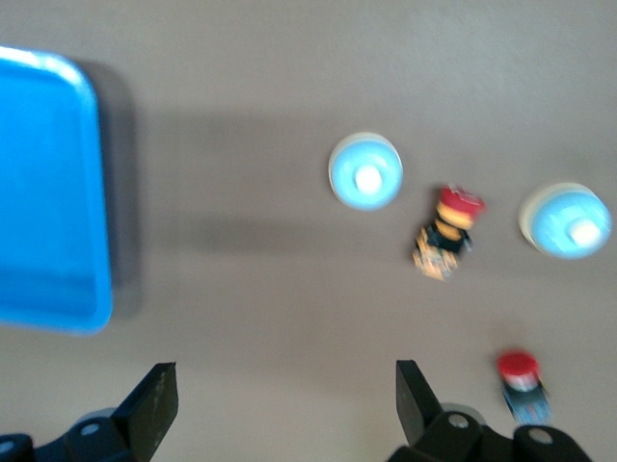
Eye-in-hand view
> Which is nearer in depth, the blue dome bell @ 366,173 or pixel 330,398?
the blue dome bell @ 366,173
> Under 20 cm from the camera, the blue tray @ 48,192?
no
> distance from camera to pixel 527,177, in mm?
332 mm
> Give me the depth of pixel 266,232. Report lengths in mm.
365 mm
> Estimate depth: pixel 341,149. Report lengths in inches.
12.4 in
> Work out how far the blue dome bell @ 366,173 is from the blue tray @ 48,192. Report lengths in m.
0.307 m
